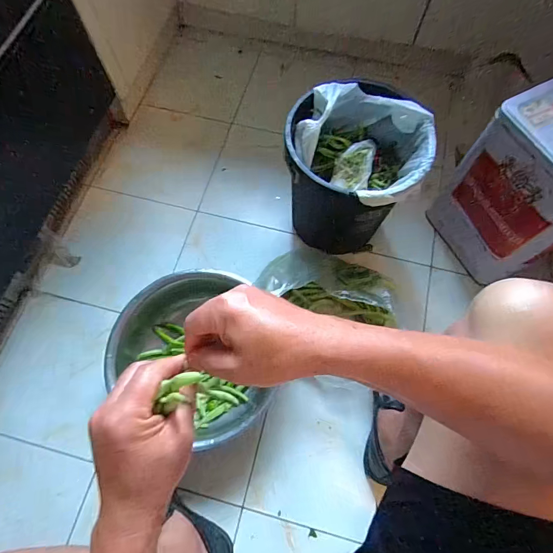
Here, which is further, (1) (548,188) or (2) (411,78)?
(2) (411,78)

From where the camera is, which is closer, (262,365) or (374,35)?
(262,365)

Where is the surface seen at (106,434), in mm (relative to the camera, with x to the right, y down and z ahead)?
(-134, 124, 285)

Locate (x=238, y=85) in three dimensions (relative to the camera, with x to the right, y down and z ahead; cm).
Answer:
(-11.2, -56.2, 106.6)

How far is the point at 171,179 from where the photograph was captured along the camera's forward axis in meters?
0.965

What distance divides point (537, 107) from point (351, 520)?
0.788 meters

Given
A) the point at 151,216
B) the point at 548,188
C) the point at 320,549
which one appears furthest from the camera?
the point at 151,216

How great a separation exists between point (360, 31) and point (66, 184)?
0.887 metres

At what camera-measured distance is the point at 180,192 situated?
0.956m

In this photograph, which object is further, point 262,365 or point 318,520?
point 318,520

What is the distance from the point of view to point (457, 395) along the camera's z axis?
27.9cm

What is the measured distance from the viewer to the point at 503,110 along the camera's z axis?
606mm

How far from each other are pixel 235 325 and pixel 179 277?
19.42 inches

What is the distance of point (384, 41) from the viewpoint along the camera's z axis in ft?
3.318

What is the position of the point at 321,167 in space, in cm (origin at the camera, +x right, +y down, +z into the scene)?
(9.0, -22.0, 72.9)

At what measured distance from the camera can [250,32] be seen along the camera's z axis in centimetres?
104.9

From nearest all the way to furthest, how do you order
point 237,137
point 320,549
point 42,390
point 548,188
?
point 548,188, point 320,549, point 42,390, point 237,137

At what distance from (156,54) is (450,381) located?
3.510ft

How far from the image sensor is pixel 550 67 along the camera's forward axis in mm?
770

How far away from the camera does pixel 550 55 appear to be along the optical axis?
75.8 centimetres

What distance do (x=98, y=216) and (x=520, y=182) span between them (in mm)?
914

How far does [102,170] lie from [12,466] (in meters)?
0.691

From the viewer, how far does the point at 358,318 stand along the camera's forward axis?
2.468 ft
